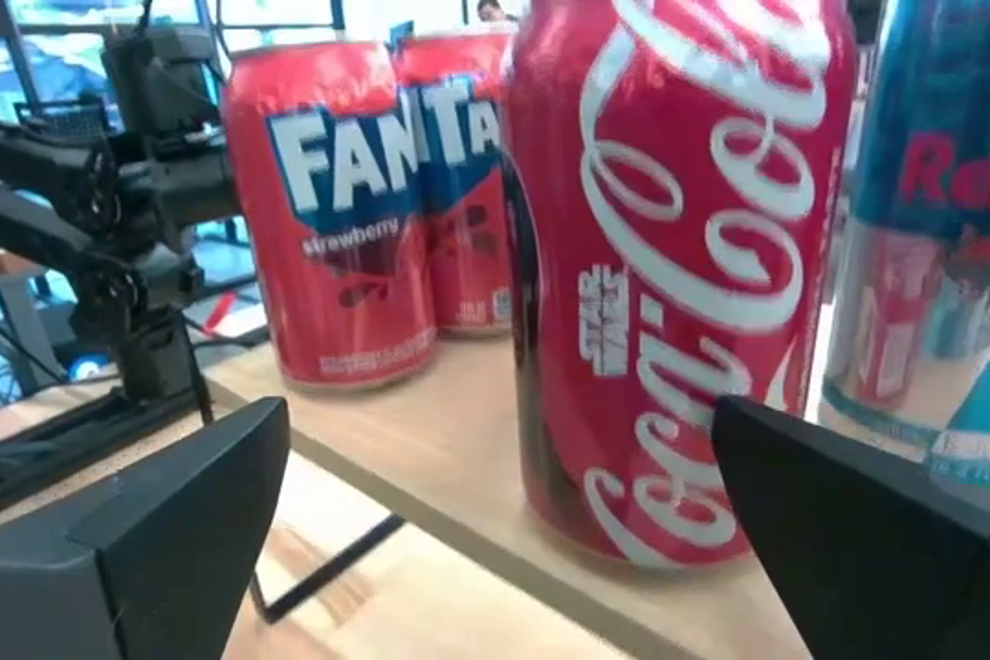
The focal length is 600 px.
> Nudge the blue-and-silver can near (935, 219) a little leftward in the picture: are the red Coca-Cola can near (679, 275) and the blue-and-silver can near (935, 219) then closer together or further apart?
Closer together.
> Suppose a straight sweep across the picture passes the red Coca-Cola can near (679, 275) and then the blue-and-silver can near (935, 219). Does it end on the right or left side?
Right.
